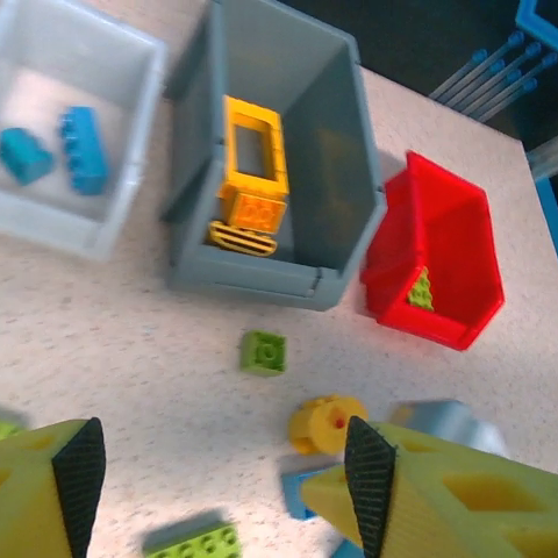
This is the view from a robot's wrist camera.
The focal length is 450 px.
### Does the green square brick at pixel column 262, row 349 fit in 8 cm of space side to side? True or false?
True.

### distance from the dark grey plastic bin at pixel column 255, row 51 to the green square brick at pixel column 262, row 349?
~28.1 cm.

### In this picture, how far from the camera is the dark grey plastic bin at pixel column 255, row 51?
~43.1 cm.

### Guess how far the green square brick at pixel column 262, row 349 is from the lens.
~37.1 cm.

